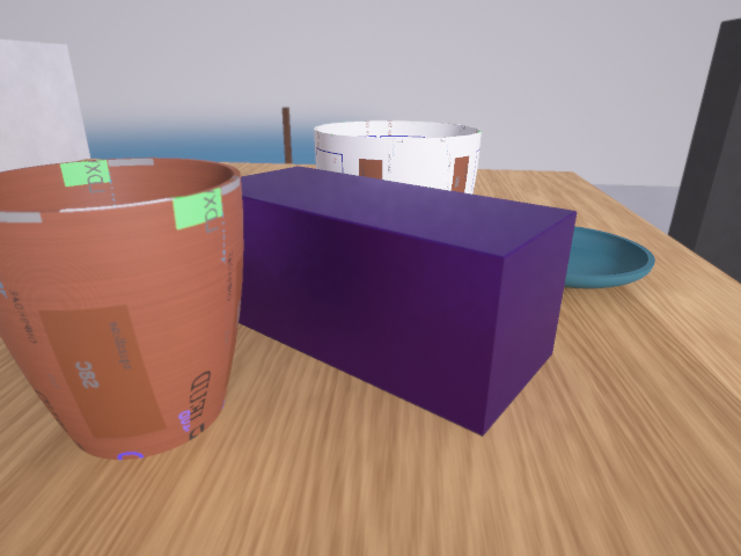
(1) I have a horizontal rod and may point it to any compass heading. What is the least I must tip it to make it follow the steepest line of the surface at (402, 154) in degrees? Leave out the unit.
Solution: 90
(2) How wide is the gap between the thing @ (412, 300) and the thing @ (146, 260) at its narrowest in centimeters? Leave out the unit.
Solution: 2.9
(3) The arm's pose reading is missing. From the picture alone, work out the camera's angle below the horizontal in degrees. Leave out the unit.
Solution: 23
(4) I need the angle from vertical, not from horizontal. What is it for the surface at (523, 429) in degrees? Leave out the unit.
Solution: 90
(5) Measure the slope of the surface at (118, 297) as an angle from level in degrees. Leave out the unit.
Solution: 85
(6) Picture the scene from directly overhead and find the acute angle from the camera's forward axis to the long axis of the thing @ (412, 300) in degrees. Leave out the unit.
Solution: 52
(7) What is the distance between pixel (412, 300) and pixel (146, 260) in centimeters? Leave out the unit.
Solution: 10.6
